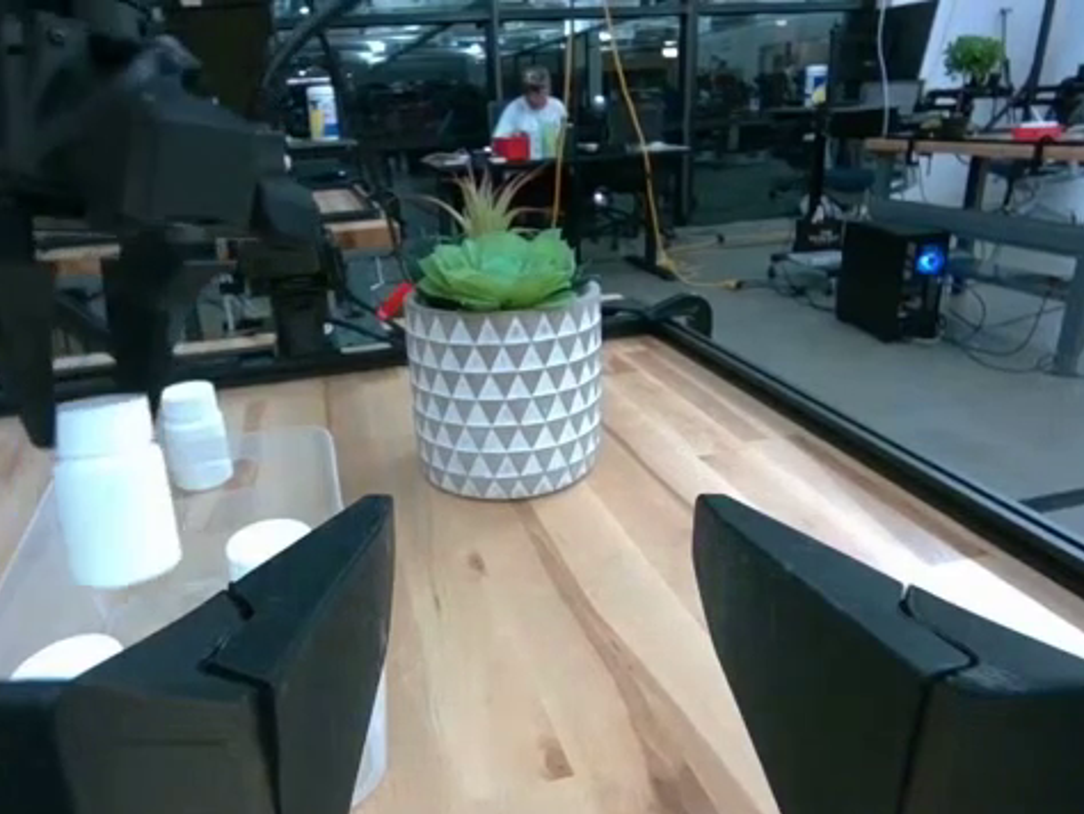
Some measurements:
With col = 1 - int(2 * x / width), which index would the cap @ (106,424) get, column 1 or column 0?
column 1

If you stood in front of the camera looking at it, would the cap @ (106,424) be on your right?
yes

